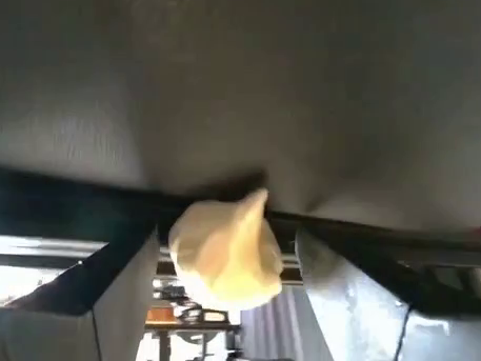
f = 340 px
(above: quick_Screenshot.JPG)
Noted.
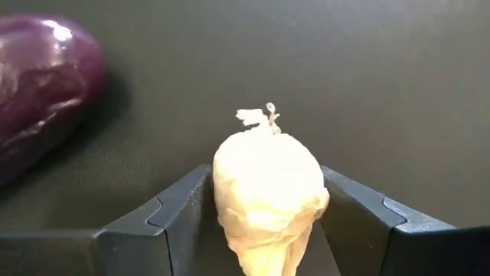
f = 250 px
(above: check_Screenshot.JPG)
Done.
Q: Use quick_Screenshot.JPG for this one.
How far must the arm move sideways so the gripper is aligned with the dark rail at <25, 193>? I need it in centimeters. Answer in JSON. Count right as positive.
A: {"right_cm": -6.0}
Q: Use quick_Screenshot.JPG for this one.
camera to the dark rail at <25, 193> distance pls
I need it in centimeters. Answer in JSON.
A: {"value_cm": 9.9}
